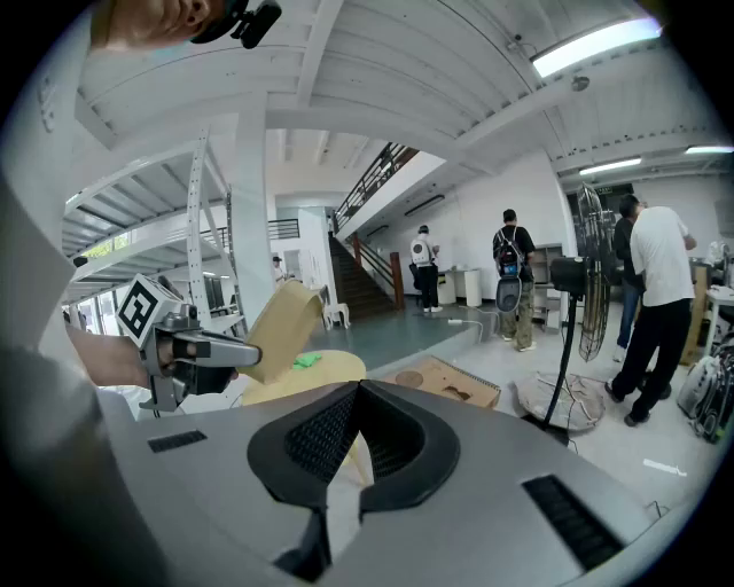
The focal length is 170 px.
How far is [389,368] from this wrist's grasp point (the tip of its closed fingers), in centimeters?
166.4

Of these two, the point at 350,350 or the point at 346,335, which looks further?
the point at 346,335

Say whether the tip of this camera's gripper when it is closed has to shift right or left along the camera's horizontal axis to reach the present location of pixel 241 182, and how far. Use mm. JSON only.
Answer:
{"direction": "left", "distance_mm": 831}

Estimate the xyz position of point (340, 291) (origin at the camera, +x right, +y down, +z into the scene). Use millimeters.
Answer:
(-483, -75, 3330)

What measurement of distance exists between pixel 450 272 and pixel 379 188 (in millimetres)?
2559

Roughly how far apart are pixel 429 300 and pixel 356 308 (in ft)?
5.15

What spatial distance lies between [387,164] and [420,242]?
2312 mm

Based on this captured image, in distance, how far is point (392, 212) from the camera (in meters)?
4.61

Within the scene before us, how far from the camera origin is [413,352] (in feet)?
5.82

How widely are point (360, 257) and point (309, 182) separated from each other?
4053 millimetres

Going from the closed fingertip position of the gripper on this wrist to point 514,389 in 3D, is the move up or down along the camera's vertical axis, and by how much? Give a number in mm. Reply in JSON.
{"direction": "down", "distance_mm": 795}

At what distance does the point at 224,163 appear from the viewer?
2073 millimetres

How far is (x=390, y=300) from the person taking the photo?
420.5 cm

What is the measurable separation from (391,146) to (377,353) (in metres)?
4.25

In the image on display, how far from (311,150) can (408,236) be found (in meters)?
5.09

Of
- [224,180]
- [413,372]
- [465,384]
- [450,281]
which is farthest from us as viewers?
[450,281]

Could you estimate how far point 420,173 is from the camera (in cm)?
255.6

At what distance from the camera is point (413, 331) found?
7.935 ft

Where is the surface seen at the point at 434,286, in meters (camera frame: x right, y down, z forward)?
(1.346, -0.188, 3.233)

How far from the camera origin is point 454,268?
3561 mm

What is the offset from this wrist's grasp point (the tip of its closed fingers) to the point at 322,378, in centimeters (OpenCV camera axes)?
(-18.9, 33.6, 64.5)

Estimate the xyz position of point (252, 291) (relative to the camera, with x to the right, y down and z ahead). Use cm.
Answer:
(-71.5, -2.5, 99.4)

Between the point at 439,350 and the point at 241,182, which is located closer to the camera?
the point at 241,182

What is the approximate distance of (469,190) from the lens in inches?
118.13

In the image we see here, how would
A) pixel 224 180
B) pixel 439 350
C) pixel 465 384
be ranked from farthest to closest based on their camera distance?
pixel 439 350 > pixel 465 384 > pixel 224 180

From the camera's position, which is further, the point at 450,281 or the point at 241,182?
the point at 450,281

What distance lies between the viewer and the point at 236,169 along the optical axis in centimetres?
88.0
